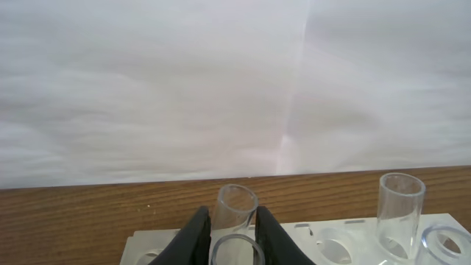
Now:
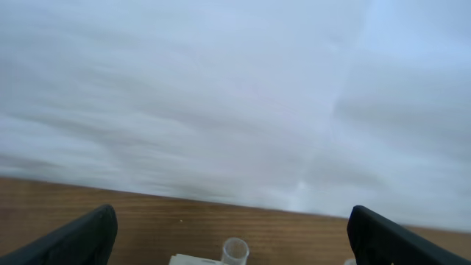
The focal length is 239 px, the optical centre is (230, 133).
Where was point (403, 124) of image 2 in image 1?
[388, 41]
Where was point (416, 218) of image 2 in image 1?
[413, 160]
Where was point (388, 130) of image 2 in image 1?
[372, 51]
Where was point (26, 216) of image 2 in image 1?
out of view
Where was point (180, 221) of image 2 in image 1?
[148, 206]
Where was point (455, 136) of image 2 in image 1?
[442, 50]
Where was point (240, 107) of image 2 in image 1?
[196, 41]
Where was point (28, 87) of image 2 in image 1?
out of view
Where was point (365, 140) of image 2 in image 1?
[349, 68]
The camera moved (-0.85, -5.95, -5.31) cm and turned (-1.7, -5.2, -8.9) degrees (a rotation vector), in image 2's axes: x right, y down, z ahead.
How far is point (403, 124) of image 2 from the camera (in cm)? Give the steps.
Same point in image 1: (388, 41)
Lens distortion: small
With the camera's turn undone = (388, 41) rotated by (1.7, 5.2, 8.9) degrees = (438, 55)
Parallax in y = 55 - 124 = -69 px
Pixels from centre = 55 - 133 = -78 px
Depth = (focal length * move down - pixels from centre * move ahead) / parallax = (239 * (-5.95) - (-78) * (-5.31)) / (-69) = (-1422.05 - 414.18) / (-69) = -1836.23 / (-69) = 26.6 cm
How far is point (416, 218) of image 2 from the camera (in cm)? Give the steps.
Same point in image 1: (413, 160)
Lens distortion: small
With the camera's turn undone = (413, 160) rotated by (1.7, 5.2, 8.9) degrees = (442, 186)
Parallax in y = 186 - 218 = -32 px
Pixels from centre = 186 - 133 = 53 px
Depth = (focal length * move down - pixels from centre * move ahead) / parallax = (239 * (-5.95) - 53 * (-5.31)) / (-32) = (-1422.05 - (-281.43)) / (-32) = -1140.62 / (-32) = 35.6 cm
